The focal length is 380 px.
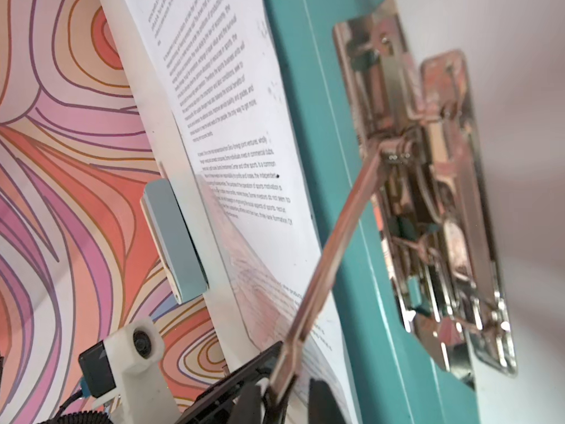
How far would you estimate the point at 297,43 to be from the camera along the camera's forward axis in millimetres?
120

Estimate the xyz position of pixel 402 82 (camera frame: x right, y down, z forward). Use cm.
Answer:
(2.8, -2.8, 8.6)

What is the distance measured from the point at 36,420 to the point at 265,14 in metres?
0.667

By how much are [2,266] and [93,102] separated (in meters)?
0.252

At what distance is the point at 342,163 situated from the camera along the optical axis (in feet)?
0.402

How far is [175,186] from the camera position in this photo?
461 mm

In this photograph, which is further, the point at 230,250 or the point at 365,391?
the point at 230,250

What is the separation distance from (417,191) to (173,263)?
0.424 metres

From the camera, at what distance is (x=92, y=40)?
1.787ft

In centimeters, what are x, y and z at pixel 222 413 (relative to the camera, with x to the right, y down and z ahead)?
(-3.8, 11.6, 24.1)

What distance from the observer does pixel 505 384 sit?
93 millimetres

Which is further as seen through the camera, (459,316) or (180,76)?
(180,76)

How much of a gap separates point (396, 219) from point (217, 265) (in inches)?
12.30

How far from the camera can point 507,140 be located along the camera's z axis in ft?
0.230

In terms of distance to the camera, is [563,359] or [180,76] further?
[180,76]

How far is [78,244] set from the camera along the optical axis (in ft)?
1.864

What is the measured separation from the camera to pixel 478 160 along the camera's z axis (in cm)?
7.6
